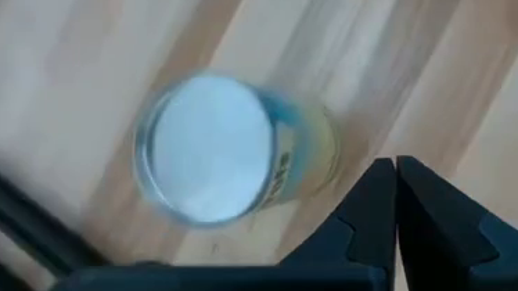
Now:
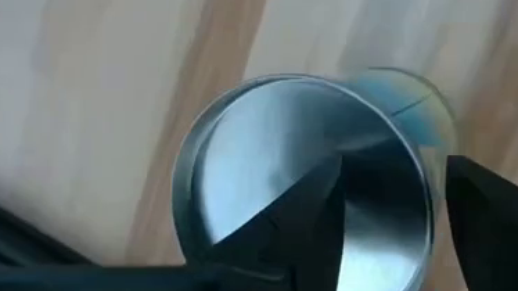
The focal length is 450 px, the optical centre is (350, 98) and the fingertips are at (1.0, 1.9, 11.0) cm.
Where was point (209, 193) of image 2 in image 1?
[156, 158]
